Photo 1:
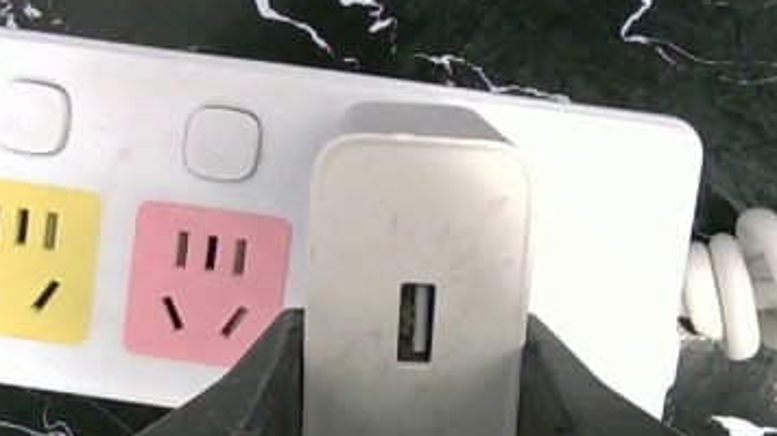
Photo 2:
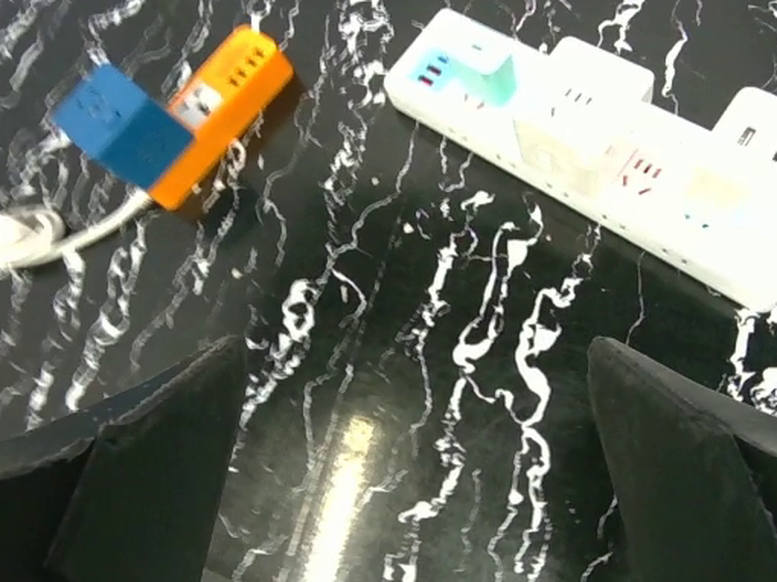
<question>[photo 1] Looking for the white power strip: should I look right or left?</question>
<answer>left</answer>
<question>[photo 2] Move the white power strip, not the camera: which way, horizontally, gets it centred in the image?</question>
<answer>left</answer>
